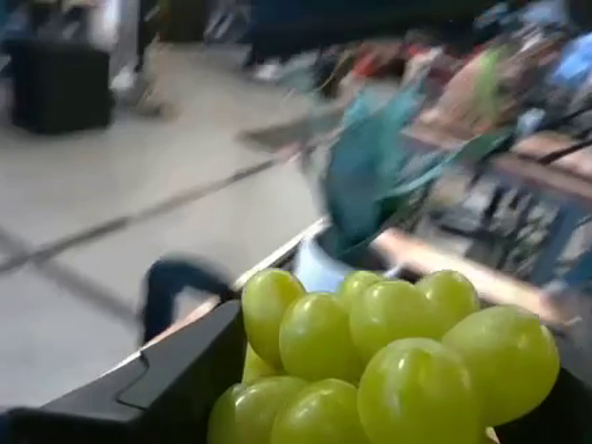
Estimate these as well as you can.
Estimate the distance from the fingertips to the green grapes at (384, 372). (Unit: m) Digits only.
0.040

